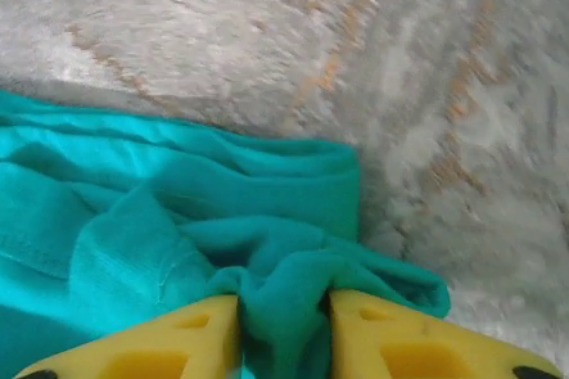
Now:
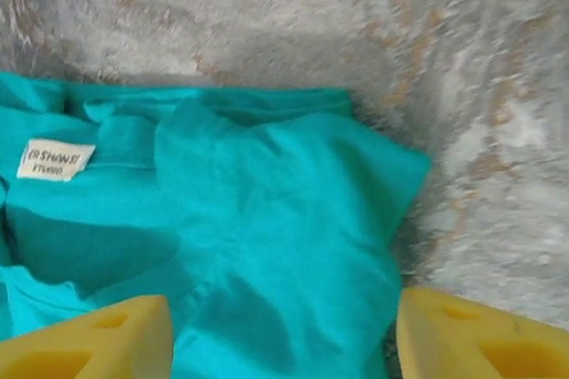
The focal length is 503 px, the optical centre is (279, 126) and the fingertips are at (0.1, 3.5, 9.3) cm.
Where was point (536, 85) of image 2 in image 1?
[509, 64]
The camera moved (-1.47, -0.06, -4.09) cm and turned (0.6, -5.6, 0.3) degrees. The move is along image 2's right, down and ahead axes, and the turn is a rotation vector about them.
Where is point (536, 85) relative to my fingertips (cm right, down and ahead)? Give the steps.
In image 1: (509, 64)
Lens distortion: small
Without the rotation = (509, 64) rotated by (-0.6, 5.6, -0.3) degrees = (571, 65)
Disparity in x = 571 - 536 = 35 px
Pixels from centre = 571 - 279 = 292 px
Depth = (focal length · move right - pixels from centre · move ahead) / disparity = (503 · (-1.47) - 292 · (-4.09)) / 35 = (-739.41 - (-1194.28)) / 35 = 454.87 / 35 = 13.0 cm
Right of the camera = (x - centre x) · depth / focal length = (536 - 279) · 13.0 / 503 = 6.6 cm
Down from the camera = (y - centre y) · depth / focal length = (85 - 126) · 13.0 / 503 = -1.1 cm
From the fingertips = (right, down, depth) - fingertips = (6.6, -1.1, 13.0) - (0.1, 3.5, 9.3) = (6.5, -4.6, 3.7) cm
Between the fingers? no
